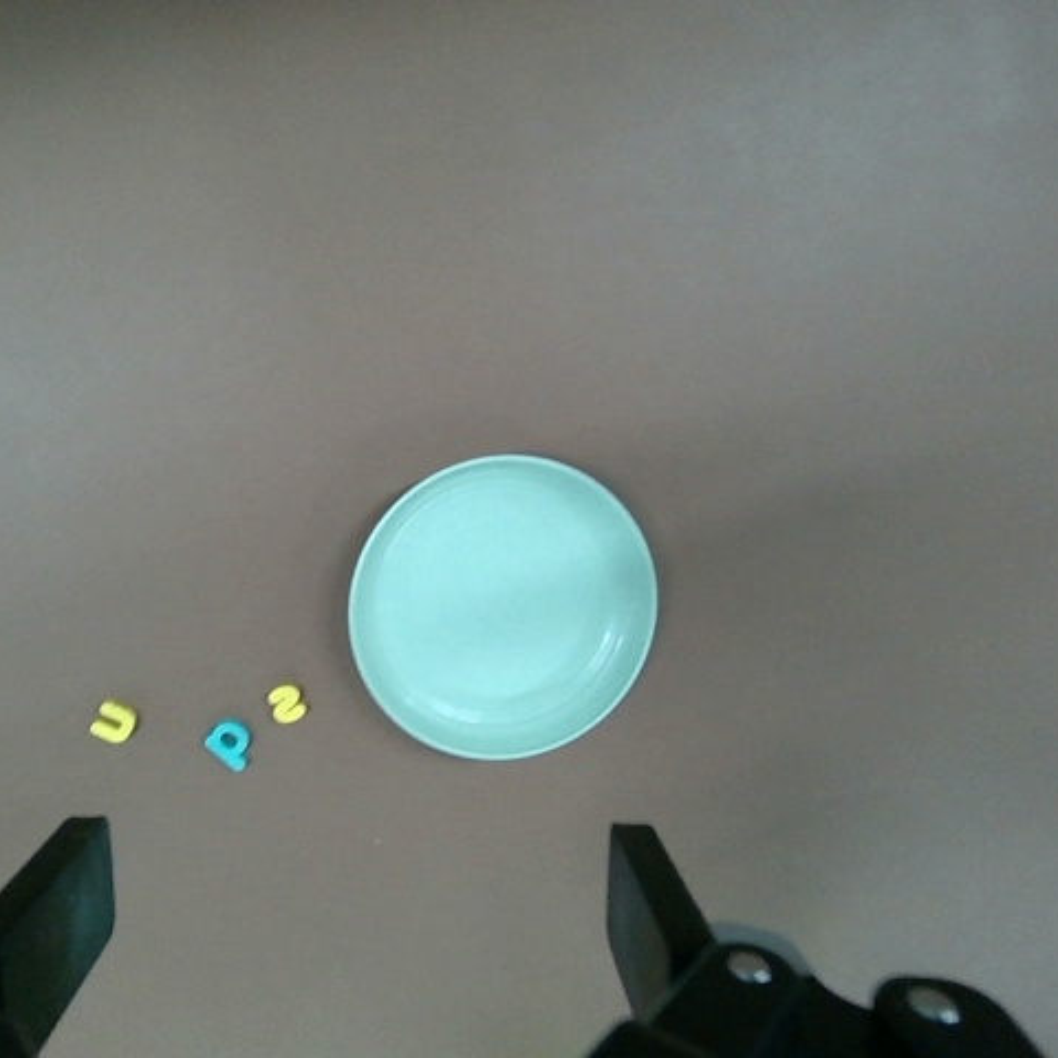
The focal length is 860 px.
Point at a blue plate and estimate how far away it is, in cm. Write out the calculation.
Position in the image: (503, 589)
Endpoints: (349, 607), (655, 607)
Apparent size = 655 - 349 = 306 px
Real size ≈ 19.8 cm
Depth = focal length * real size / apparent size = 860 * 19.8 / 306 = 55.6 cm
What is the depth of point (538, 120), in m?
0.516
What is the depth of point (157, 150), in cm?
49.9
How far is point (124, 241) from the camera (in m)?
0.505
